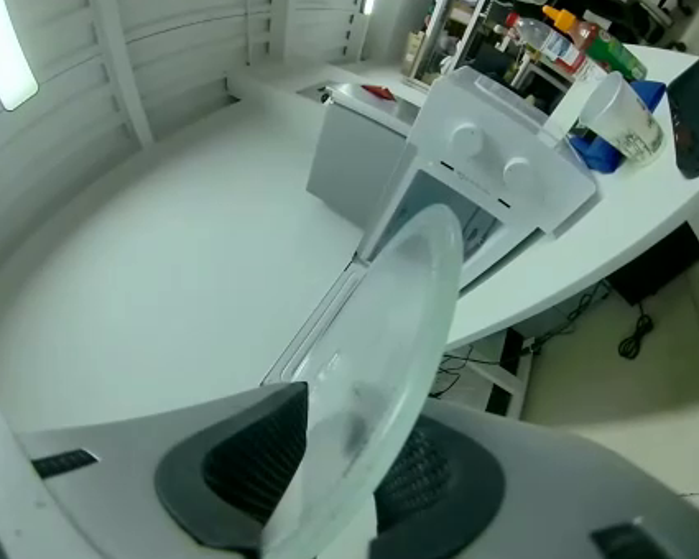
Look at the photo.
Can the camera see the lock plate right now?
No
How much distance lies between the surface at (324, 73) and the surface at (303, 43), point to point? Roughly is fine.
Roughly 49 cm
whats closer to the camera the surface at (379, 155) or the microwave at (476, 166)
Answer 'skip' if you can't see it.
The microwave at (476, 166)
I want to know how far the surface at (168, 242) is from the surface at (298, 110). Roughly is fine.
Roughly 121 cm
